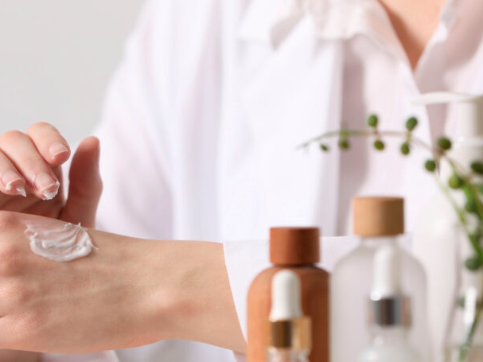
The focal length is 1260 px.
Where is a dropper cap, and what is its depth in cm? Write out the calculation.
Location: (388, 290)
Endpoints: (385, 246), (391, 326)
Apparent span = √((391 − 385)² + (326 − 246)²) = 80 px
True span ≈ 4.1 cm
Distance = focal length × true span / apparent span = 1260 × 4.1 / 80 = 64.6 cm
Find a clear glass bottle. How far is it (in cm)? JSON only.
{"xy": [356, 293], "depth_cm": 68.5}
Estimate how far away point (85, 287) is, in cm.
96.7
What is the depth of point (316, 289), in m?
0.705
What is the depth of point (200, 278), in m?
0.975
